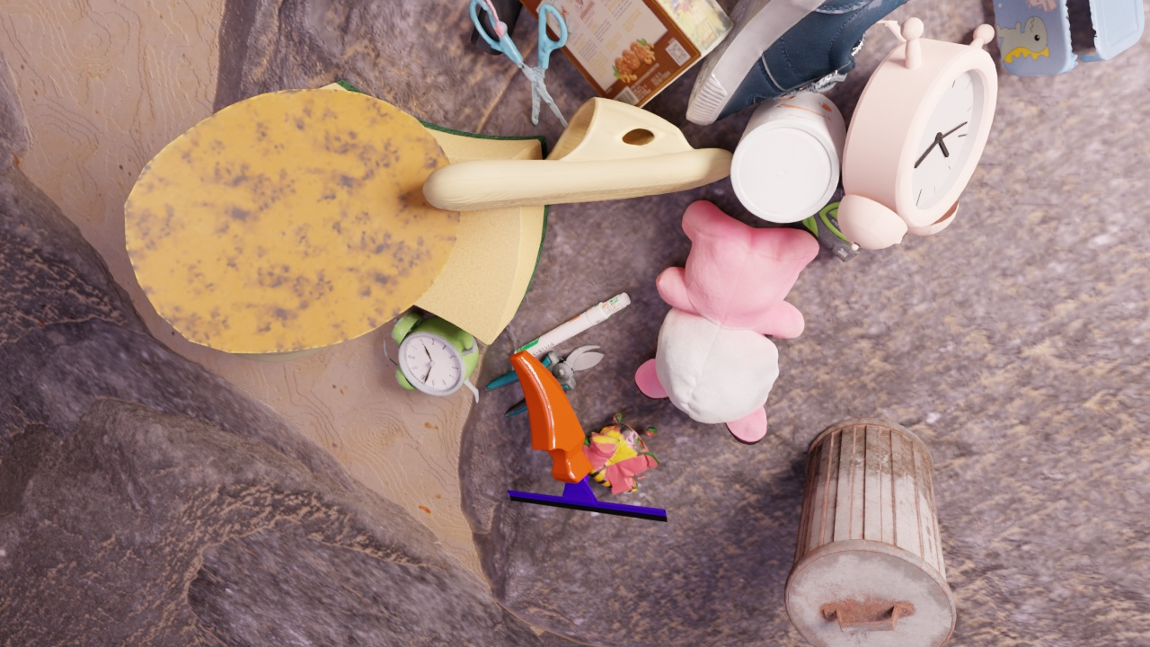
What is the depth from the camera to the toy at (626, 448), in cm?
89.2
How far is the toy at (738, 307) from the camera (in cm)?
75.7
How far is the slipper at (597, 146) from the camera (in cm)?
67.9
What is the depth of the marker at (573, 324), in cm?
84.9
